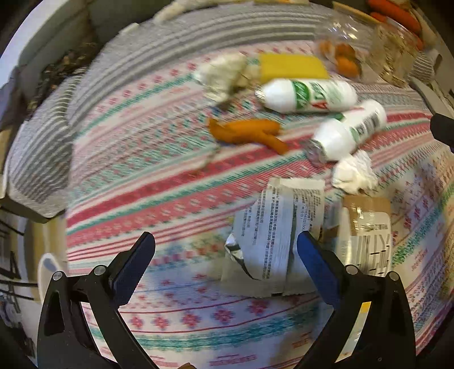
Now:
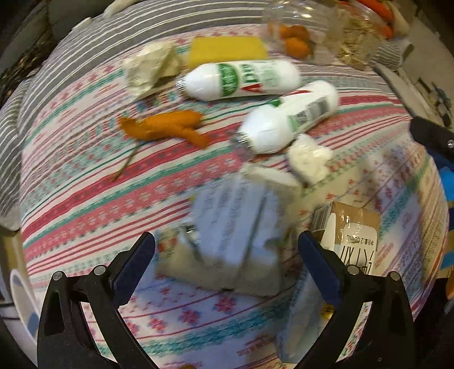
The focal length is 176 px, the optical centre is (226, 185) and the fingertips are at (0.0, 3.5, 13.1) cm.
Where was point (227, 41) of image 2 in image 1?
[292, 60]
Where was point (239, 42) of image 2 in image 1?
[303, 61]
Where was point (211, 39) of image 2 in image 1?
[275, 55]
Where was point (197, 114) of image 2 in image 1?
[277, 123]
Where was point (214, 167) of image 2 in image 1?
[291, 171]
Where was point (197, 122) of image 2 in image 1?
[276, 130]
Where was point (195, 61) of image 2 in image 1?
[267, 75]
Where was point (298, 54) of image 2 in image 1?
[347, 72]
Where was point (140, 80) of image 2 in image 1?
[219, 87]
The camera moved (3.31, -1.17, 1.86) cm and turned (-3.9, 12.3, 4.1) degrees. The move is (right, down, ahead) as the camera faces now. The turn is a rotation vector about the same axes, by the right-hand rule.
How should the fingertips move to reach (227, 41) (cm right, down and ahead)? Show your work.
In image 1: (292, 60)
Lens distortion: too large to triangulate
Depth ≈ 15.2 cm
Right of the camera ≈ 0.1 cm
Down from the camera ≈ -16.6 cm
From the fingertips = (right, down, depth) − fingertips = (0.1, -16.6, 15.2) − (0.0, 3.5, 13.1) = (0.1, -20.1, 2.1) cm
Between the fingers? no
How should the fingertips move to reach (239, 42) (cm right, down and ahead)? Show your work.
In image 1: (303, 61)
Lens distortion: too large to triangulate
Depth ≈ 15.2 cm
Right of the camera ≈ 1.4 cm
Down from the camera ≈ -16.6 cm
From the fingertips = (right, down, depth) − fingertips = (1.4, -16.6, 15.2) − (0.0, 3.5, 13.1) = (1.4, -20.1, 2.1) cm
Between the fingers? no
